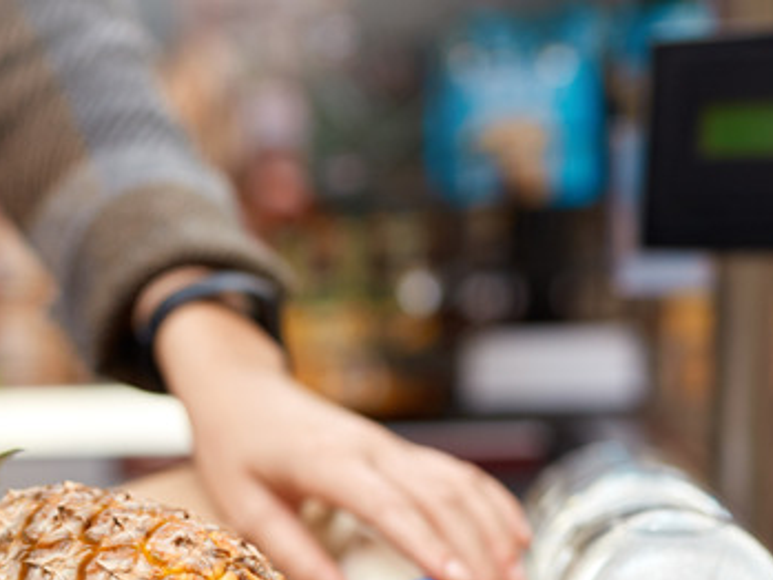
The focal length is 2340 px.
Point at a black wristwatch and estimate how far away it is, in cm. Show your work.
Pixel: (224, 293)
Opposite edges: (134, 328), (280, 295)
Span in pixels = √((280 - 134)² + (328 - 295)²) = 150 px
Real span ≈ 6.5 cm
Distance = focal length × real span / span in pixels = 2340 × 6.5 / 150 = 101.4 cm
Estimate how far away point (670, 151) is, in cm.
99.2
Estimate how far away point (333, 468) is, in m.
0.873
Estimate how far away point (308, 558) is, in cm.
87.7
